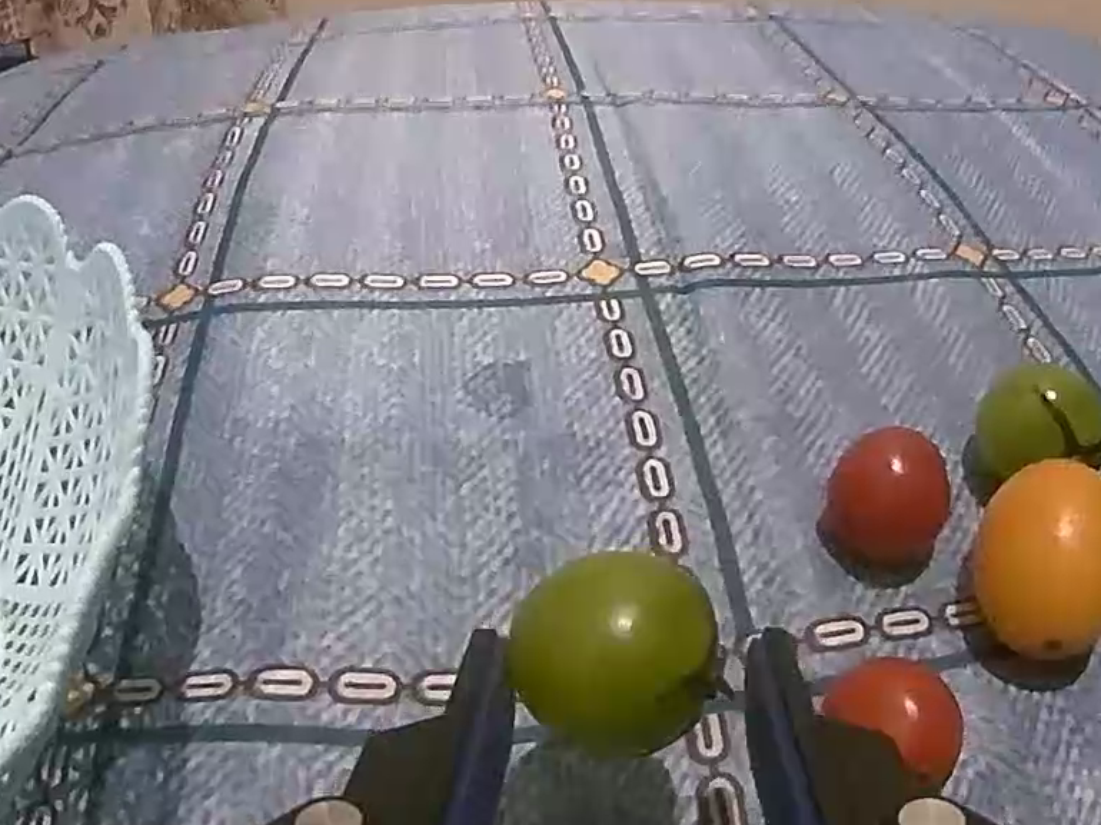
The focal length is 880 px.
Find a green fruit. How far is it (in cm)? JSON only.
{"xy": [612, 646], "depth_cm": 10.7}
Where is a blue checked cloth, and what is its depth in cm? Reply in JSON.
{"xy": [501, 290], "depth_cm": 25.2}
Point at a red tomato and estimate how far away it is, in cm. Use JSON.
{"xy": [898, 698], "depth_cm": 14.3}
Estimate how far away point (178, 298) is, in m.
0.238
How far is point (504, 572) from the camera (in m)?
0.183
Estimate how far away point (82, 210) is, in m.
0.267
